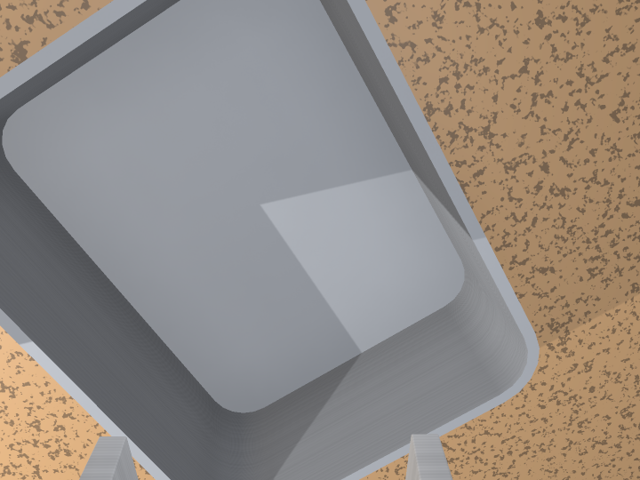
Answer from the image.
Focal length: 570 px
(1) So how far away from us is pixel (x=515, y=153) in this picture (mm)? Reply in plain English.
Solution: About 312 mm from the camera.
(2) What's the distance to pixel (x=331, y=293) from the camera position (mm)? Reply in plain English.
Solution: It's about 330 mm away.
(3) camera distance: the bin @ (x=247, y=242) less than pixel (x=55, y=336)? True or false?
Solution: false
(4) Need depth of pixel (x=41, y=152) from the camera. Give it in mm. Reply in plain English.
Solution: I'd estimate 282 mm.
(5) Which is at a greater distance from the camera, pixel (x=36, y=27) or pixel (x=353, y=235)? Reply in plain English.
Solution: Pixel (x=353, y=235), by depth.
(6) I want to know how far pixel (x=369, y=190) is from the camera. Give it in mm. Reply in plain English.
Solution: I'd say 308 mm.
